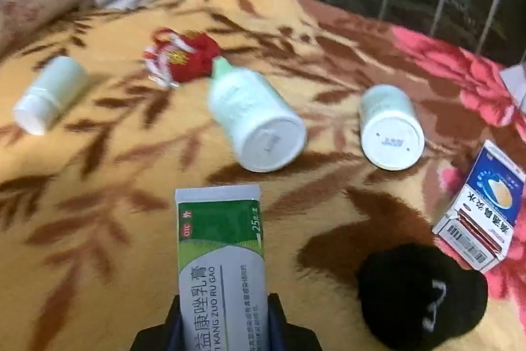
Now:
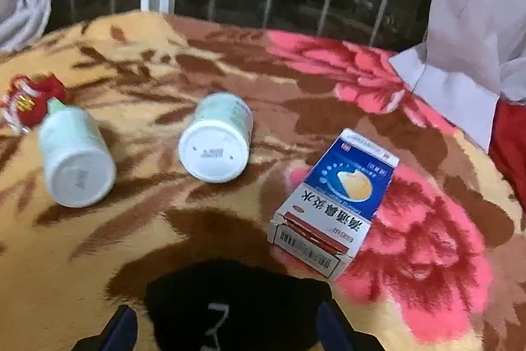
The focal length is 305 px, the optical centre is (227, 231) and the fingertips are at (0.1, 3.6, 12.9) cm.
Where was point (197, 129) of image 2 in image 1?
[384, 118]
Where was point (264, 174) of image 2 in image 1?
[423, 169]
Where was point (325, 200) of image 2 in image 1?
[483, 203]
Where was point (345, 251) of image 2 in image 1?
[500, 250]
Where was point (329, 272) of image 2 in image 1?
[481, 267]
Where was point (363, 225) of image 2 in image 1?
[509, 230]
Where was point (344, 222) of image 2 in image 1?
[497, 225]
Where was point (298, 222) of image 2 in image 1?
[468, 218]
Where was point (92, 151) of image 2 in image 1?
[293, 118]
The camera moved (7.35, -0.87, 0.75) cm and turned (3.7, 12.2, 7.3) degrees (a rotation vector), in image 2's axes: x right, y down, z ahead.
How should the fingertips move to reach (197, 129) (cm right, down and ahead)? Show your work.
Same point in image 1: (384, 118)
Lens distortion: too large to triangulate
Estimated depth ≈ 18.5 cm
Right of the camera ≈ -1.9 cm
Down from the camera ≈ -6.4 cm
Offset = (right, down, depth) − fingertips = (-1.9, -6.4, 18.5) − (0.1, 3.6, 12.9) = (-2.0, -10.0, 5.6) cm
Between the fingers? no
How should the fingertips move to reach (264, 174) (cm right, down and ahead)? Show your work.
Same point in image 1: (423, 169)
Lens distortion: too large to triangulate
Estimated depth ≈ 22.4 cm
Right of the camera = (x − centre x) × depth / focal length = (264 − 227) × 22.4 / 305 = 2.7 cm
Down from the camera = (y − centre y) × depth / focal length = (174 − 231) × 22.4 / 305 = -4.2 cm
Offset = (right, down, depth) − fingertips = (2.7, -4.2, 22.4) − (0.1, 3.6, 12.9) = (2.6, -7.8, 9.5) cm
Between the fingers? no
